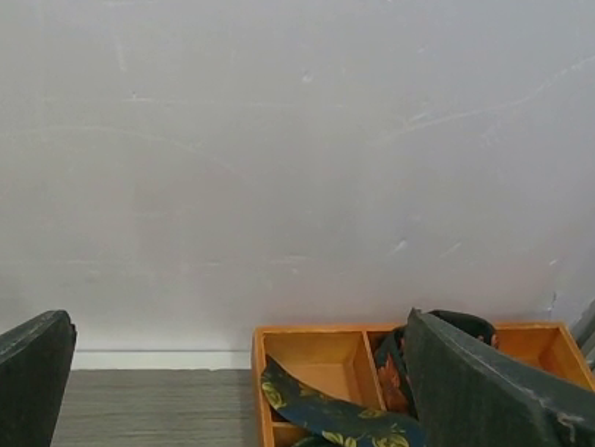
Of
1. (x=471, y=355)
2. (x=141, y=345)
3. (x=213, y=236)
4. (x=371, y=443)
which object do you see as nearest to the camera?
(x=471, y=355)

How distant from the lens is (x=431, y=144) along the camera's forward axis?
37.7 centimetres

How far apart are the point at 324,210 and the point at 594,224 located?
20.3cm

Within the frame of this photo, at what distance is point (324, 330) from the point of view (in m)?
0.457

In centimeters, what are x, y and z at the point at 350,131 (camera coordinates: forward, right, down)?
(36.3, 3.2, -5.6)

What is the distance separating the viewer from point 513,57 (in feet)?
1.123

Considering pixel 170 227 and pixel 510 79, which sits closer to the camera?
pixel 510 79

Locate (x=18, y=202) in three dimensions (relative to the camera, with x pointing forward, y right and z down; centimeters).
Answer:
(37.2, -18.7, -1.4)

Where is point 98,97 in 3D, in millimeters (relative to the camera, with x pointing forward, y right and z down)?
(328, -115, -73)

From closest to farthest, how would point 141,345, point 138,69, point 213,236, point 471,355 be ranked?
point 471,355 → point 138,69 → point 213,236 → point 141,345

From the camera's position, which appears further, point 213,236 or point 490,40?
point 213,236

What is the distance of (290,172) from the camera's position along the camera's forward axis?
37.9 cm

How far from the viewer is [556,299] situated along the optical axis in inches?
19.73

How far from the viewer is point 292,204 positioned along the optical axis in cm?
39.8

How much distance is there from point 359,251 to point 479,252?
0.306 ft

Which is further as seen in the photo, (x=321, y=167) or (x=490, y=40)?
(x=321, y=167)

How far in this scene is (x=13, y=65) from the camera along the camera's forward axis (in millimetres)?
309

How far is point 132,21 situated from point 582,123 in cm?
27.9

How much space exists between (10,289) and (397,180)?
0.300 metres

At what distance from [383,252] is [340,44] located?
17.1cm

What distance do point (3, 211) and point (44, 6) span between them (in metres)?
0.150

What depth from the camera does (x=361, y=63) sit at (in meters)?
0.334

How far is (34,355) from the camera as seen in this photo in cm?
11.8
